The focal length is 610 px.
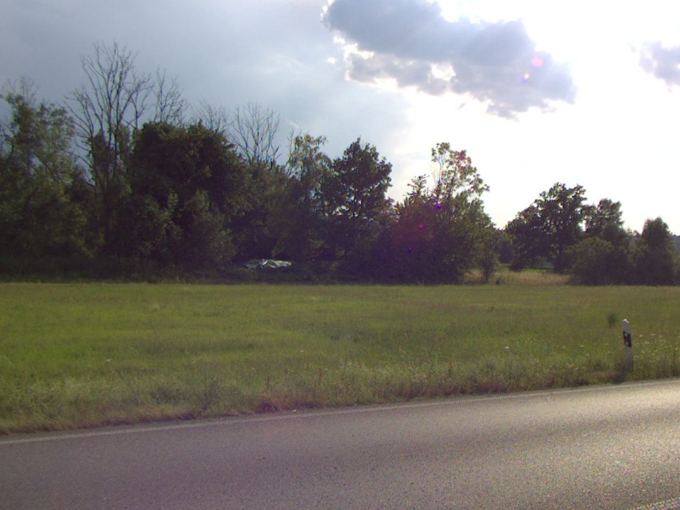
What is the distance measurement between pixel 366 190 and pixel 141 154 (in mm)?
20679

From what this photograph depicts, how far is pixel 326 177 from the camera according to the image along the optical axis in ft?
193

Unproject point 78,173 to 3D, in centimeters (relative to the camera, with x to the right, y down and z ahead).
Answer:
(-2108, -629, 5124)

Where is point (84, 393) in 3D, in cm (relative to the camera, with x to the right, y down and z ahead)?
(-290, 152, 705)

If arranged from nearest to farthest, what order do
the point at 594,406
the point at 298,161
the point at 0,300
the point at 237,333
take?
the point at 594,406 → the point at 237,333 → the point at 0,300 → the point at 298,161

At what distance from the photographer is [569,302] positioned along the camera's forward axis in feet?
87.4

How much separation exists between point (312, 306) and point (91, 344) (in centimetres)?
1226

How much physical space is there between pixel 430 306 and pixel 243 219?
44740mm

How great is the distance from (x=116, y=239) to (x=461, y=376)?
3809 cm

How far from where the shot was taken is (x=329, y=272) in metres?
50.5

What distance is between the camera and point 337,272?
51.1 metres

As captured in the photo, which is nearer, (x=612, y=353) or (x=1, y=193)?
(x=612, y=353)

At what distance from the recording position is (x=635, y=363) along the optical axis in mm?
10725

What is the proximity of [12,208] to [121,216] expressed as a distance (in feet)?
22.0

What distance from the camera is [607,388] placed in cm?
883

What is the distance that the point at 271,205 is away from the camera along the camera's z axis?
60.6 meters

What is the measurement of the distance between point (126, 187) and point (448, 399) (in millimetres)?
39526

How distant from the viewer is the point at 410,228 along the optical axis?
55.8 metres

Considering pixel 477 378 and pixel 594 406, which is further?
pixel 477 378

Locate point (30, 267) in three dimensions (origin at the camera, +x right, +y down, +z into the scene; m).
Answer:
(-18.66, 0.79, 38.08)

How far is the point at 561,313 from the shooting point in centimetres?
2250

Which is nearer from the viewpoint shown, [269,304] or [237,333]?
[237,333]

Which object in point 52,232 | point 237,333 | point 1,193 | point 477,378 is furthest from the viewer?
point 52,232
